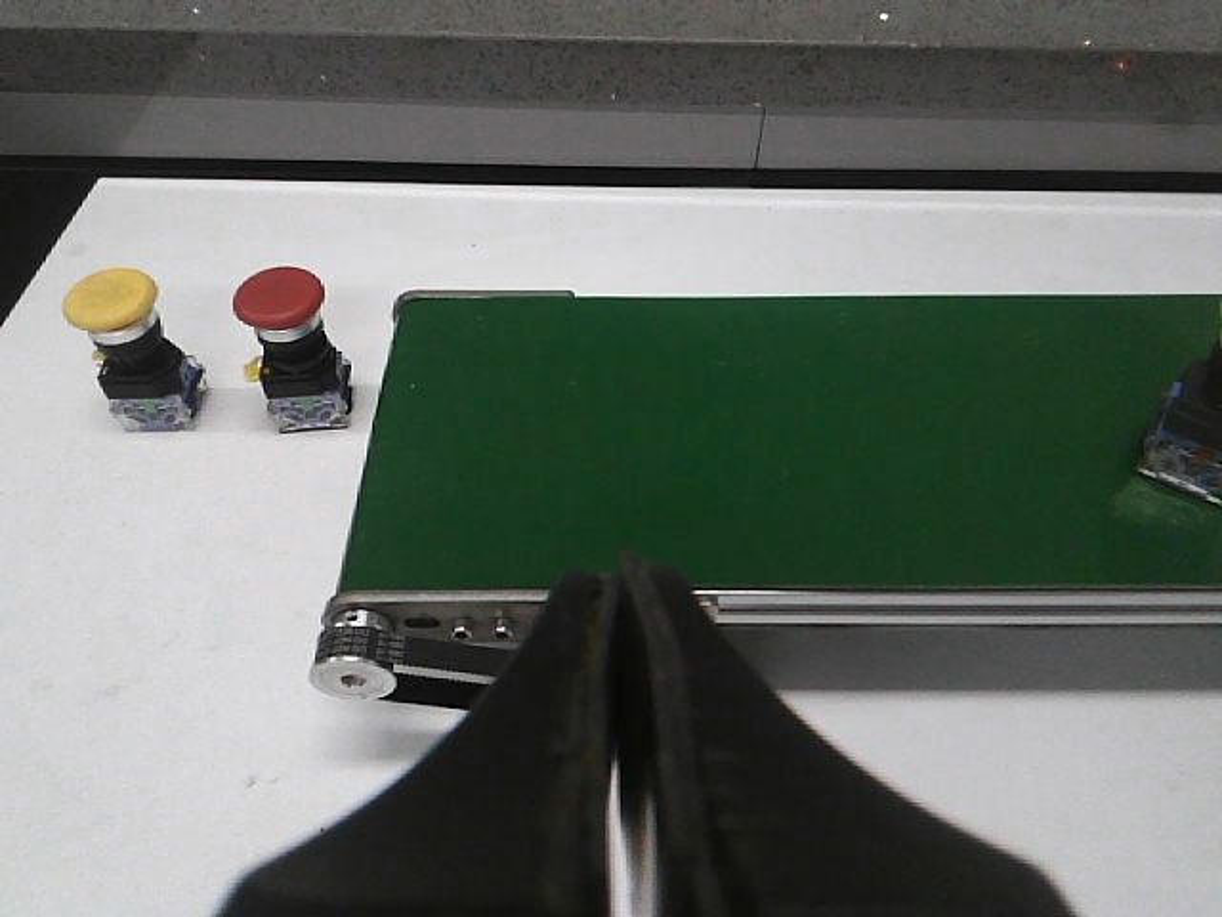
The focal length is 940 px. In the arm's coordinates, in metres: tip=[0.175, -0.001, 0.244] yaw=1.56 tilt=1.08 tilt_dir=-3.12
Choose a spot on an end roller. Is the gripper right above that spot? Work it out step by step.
End roller: at (358, 669)
Where the gripper would land: below the image
Offset right in the image ≈ -0.084 m
Offset up in the image ≈ 0.086 m
Image right, in the arm's axes = (cos(yaw), sin(yaw)) = (cos(1.56), sin(1.56)) = (0.011, 1.000)
Image up, in the arm's axes = (-sin(yaw), cos(yaw)) = (-1.000, 0.011)
Move = offset right × image right + offset up × image up = -0.084 × (0.011, 1.000) + 0.086 × (-1.000, 0.011) = (-0.087, -0.083) m
Target = tip + move = (0.175, -0.001) + (-0.087, -0.083) = (0.088, -0.084) m
Distance to move = √((-0.087)² + (-0.083)²) = 0.120 m
Lined up (within 0.02 m)? 0.120 ≥ 0.02, so no
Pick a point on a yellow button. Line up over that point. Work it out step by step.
Yellow button: at (121, 344)
Where the gripper would land: below the image
Offset right in the image ≈ -0.217 m
Offset up in the image ≈ 0.243 m
Image right, in the arm's axes = (cos(yaw), sin(yaw)) = (cos(1.56), sin(1.56)) = (0.011, 1.000)
Image up, in the arm's axes = (-sin(yaw), cos(yaw)) = (-1.000, 0.011)
Move = offset right × image right + offset up × image up = -0.217 × (0.011, 1.000) + 0.243 × (-1.000, 0.011) = (-0.245, -0.214) m
Target = tip + move = (0.175, -0.001) + (-0.245, -0.214) = (-0.070, -0.215) m
Distance to move = √((-0.245)² + (-0.214)²) = 0.325 m
Lined up before moving (within 0.02 m)? 0.325 ≥ 0.02, so no
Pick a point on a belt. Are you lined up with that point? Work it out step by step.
Belt: at (764, 430)
Where the gripper would land: below the image
Offset right in the image ≈ 0.056 m
Offset up in the image ≈ 0.187 m
Image right, in the arm's axes = (cos(yaw), sin(yaw)) = (cos(1.56), sin(1.56)) = (0.011, 1.000)
Image up, in the arm's axes = (-sin(yaw), cos(yaw)) = (-1.000, 0.011)
Move = offset right × image right + offset up × image up = 0.056 × (0.011, 1.000) + 0.187 × (-1.000, 0.011) = (-0.186, 0.058) m
Target = tip + move = (0.175, -0.001) + (-0.186, 0.058) = (-0.011, 0.057) m
Distance to move = √((-0.186)² + 0.058²) = 0.195 m
Lined up (within 0.02 m)? 0.195 ≥ 0.02, so no
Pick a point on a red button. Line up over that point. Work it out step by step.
Red button: at (289, 342)
Where the gripper would land: below the image
Offset right in the image ≈ -0.145 m
Offset up in the image ≈ 0.243 m
Image right, in the arm's axes = (cos(yaw), sin(yaw)) = (cos(1.56), sin(1.56)) = (0.011, 1.000)
Image up, in the arm's axes = (-sin(yaw), cos(yaw)) = (-1.000, 0.011)
Move = offset right × image right + offset up × image up = -0.145 × (0.011, 1.000) + 0.243 × (-1.000, 0.011) = (-0.245, -0.142) m
Target = tip + move = (0.175, -0.001) + (-0.245, -0.142) = (-0.070, -0.143) m
Distance to move = √((-0.245)² + (-0.142)²) = 0.283 m
Lined up before moving (within 0.02 m)? 0.283 ≥ 0.02, so no
